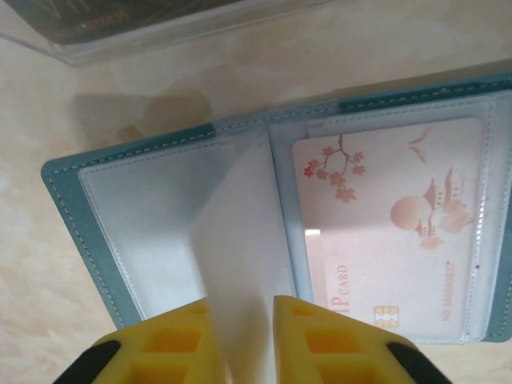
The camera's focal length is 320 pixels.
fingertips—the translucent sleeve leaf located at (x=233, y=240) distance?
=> 0.034m
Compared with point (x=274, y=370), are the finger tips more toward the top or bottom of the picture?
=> top
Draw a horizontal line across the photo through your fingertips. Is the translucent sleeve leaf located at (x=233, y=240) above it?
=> yes
